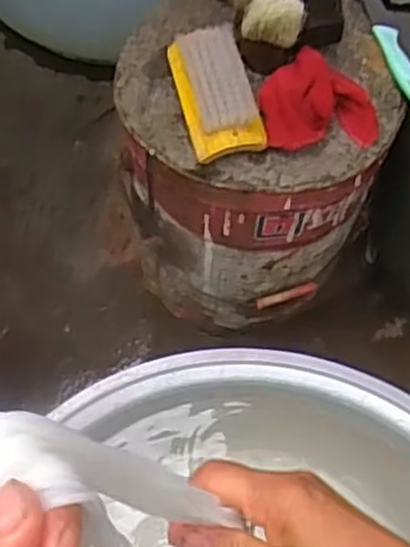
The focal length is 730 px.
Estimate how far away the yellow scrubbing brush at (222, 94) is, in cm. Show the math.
Edge pixels: (195, 30), (233, 153)
True span across the line of sight ~ 11.4 cm
Apparent span = sqrt((233 - 195)**2 + (153 - 30)**2) = 129 px
Depth = focal length * true span / apparent span = 730 * 11.4 / 129 = 64.5 cm
